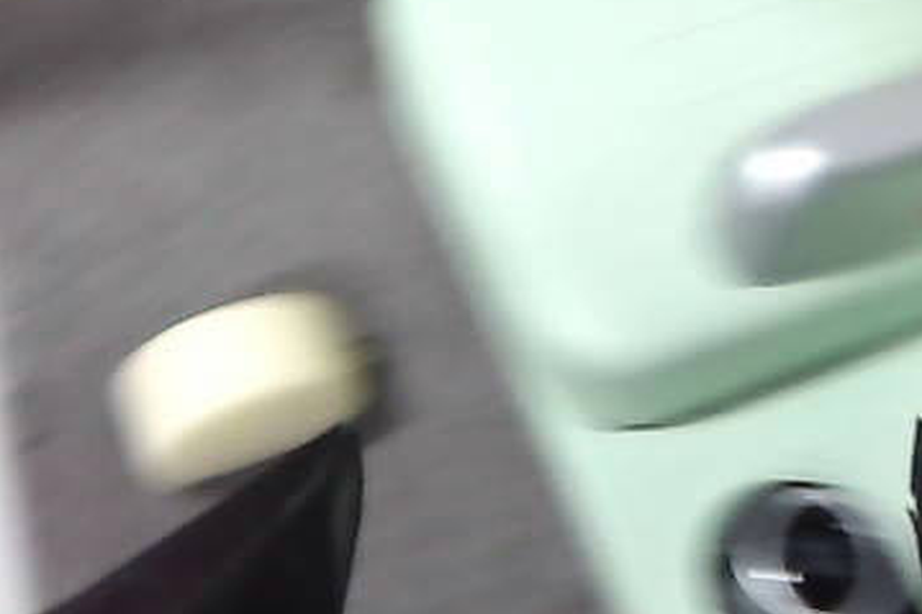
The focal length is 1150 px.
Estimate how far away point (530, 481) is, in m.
0.349
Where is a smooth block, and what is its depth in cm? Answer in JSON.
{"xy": [250, 378], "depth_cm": 33.6}
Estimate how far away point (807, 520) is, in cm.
26.9
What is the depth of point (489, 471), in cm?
35.0
